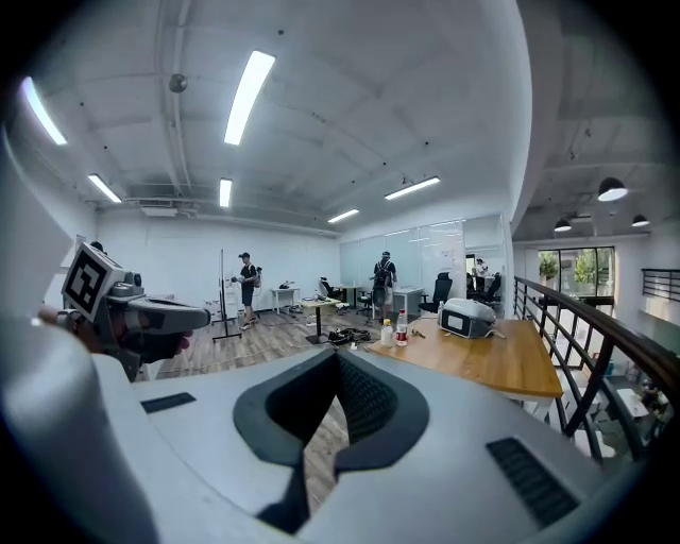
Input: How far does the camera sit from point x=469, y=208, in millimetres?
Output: 2969 millimetres.
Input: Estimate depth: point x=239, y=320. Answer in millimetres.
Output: 3905 millimetres.
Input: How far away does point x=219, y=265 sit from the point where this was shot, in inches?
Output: 160.3 inches.
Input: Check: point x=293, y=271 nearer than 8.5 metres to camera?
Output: Yes.
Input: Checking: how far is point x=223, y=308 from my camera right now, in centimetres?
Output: 263.9 centimetres.
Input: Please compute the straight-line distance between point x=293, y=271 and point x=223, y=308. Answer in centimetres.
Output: 296.1 centimetres.
